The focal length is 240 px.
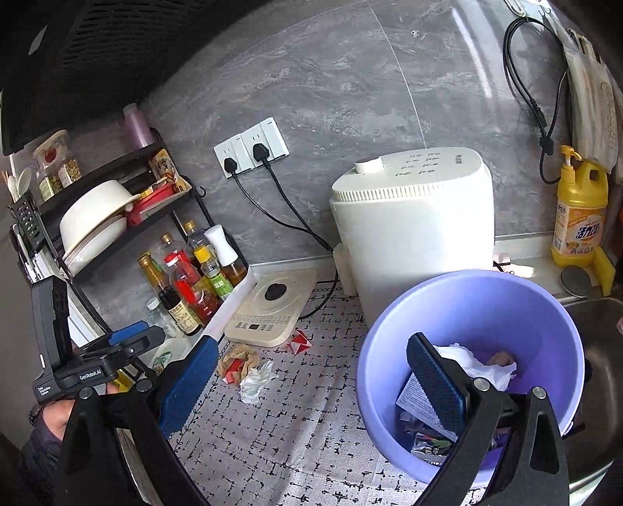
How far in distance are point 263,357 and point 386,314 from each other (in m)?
0.314

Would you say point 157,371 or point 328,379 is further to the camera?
point 157,371

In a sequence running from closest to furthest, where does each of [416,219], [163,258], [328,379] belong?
[416,219] < [328,379] < [163,258]

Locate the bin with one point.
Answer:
(471, 374)

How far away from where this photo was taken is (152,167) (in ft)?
1.795

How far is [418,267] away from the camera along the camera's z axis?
234mm

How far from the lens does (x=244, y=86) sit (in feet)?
1.227

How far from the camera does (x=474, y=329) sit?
215 millimetres

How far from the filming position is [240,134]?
17.36 inches

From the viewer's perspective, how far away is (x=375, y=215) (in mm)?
226

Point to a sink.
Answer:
(600,358)

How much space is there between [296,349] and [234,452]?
22.1 centimetres

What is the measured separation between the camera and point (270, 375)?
0.390 meters

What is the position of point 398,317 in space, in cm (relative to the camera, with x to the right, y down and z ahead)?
(8.1, 4.6, 20.8)

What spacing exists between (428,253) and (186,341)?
0.575 meters

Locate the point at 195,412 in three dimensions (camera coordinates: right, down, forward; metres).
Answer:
(-0.223, 0.280, 0.359)

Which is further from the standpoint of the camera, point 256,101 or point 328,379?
point 256,101

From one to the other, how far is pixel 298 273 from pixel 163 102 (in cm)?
60.5

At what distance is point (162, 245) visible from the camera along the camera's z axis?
23.44 inches
